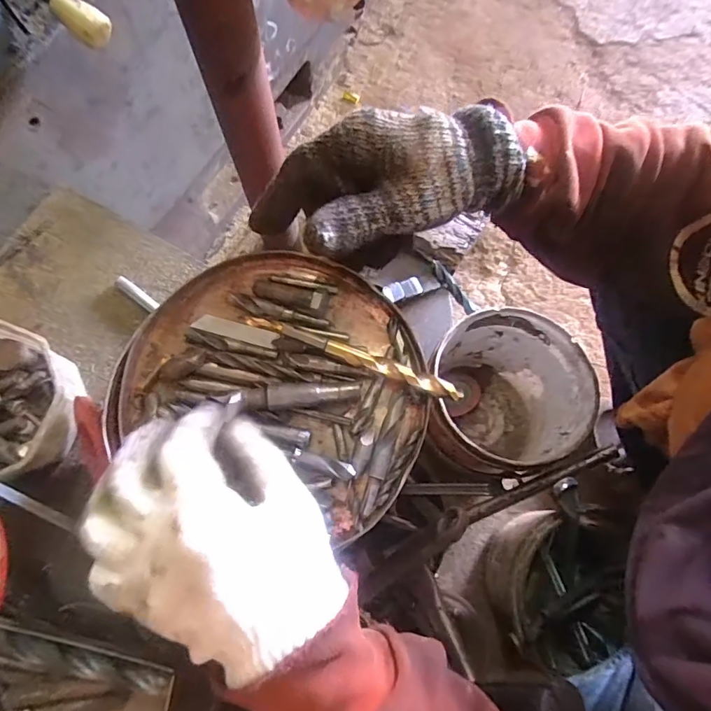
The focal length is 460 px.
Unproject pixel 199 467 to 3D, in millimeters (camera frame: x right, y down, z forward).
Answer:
(-79, 57, 235)

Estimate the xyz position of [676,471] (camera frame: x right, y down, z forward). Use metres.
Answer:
(0.206, 0.074, 0.298)

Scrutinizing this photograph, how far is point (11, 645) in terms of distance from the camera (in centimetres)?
26.6

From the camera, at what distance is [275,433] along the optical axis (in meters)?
0.310

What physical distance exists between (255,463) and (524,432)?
1.769 feet

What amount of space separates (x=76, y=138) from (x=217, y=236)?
1.097ft

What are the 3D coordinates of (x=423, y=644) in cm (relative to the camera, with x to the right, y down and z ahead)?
(4.0, 17.1, 27.3)

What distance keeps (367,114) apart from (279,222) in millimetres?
91

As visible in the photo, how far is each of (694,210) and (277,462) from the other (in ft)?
1.046

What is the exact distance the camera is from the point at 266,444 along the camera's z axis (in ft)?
0.901

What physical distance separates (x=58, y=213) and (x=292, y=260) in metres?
0.271

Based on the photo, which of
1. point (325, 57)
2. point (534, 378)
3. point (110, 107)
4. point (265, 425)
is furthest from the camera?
point (325, 57)

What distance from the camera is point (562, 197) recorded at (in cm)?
29.3

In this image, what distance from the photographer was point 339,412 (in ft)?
1.042

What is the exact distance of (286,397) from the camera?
30.8 cm

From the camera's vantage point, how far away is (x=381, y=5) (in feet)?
2.914

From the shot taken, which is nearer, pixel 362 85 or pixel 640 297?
pixel 640 297

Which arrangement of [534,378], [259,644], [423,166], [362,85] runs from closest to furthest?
[259,644] < [423,166] < [534,378] < [362,85]

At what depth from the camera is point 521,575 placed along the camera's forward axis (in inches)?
19.96

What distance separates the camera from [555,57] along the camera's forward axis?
0.867 meters

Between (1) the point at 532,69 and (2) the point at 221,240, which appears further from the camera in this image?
(1) the point at 532,69

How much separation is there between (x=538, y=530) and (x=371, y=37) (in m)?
0.890
